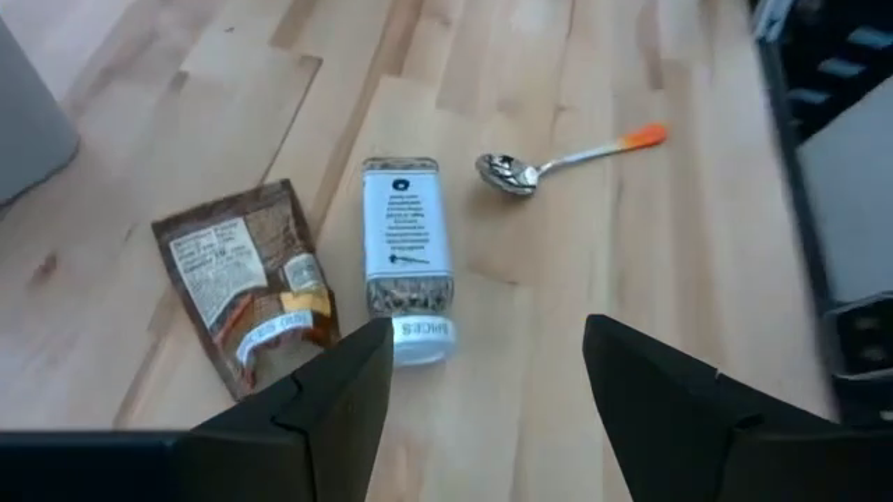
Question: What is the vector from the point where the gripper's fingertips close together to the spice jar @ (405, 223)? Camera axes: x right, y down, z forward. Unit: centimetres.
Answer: (-3.3, -3.5, 11.9)

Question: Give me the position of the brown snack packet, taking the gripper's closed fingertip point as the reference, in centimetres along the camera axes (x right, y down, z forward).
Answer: (-13.0, -2.6, 14.0)

